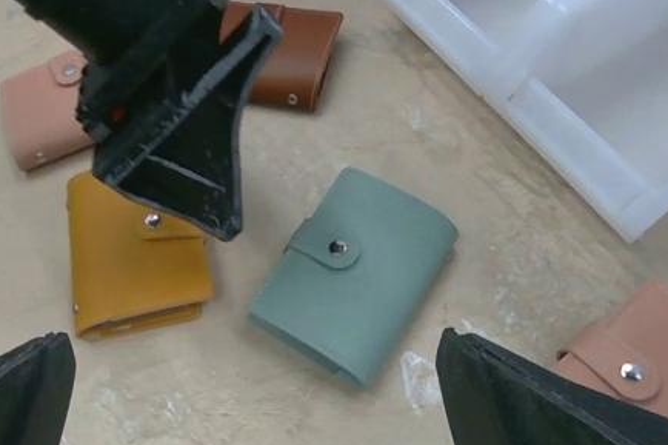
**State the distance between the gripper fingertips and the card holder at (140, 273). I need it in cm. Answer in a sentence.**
The separation between the fingertips and the card holder at (140, 273) measures 24 centimeters.

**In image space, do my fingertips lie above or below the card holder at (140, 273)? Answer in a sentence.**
The fingertips appear below the card holder at (140, 273) in the picture.

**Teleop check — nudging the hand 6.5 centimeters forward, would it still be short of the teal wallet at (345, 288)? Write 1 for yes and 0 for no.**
1

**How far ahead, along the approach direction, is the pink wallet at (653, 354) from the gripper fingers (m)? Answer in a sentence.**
Only counting the approach direction, the pink wallet at (653, 354) is forward of the fingertip plane by 0.10 meters.

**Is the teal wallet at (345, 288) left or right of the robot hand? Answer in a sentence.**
Compared with the jaws, the teal wallet at (345, 288) is off to the right.

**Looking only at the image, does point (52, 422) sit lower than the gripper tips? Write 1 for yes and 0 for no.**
1.

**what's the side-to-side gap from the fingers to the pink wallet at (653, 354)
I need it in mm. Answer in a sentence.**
The side offset from the fingertips to the pink wallet at (653, 354) works out to 189 millimeters right.

